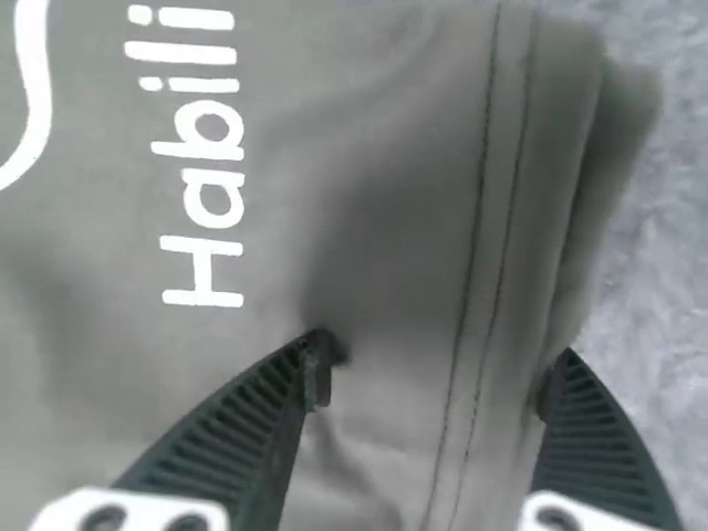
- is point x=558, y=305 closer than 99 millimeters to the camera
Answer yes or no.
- No.
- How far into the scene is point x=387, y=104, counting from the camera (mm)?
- 114 millimeters.
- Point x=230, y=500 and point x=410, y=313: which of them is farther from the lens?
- Point x=410, y=313.
